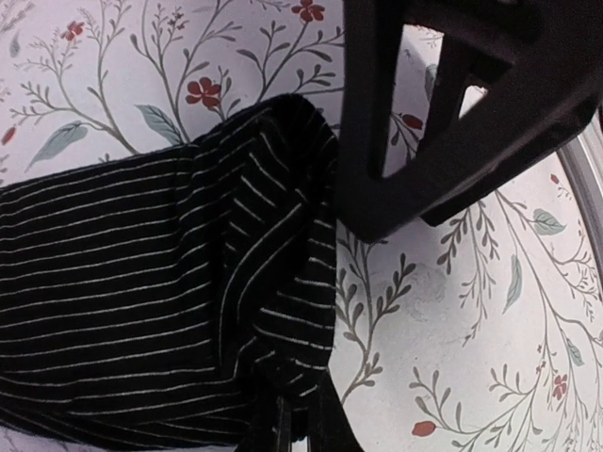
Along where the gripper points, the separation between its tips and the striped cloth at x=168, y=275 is 1.5 centimeters.
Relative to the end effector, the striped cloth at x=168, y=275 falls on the left.
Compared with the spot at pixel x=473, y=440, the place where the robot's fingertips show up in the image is higher.
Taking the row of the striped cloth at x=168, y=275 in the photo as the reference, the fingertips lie below it.
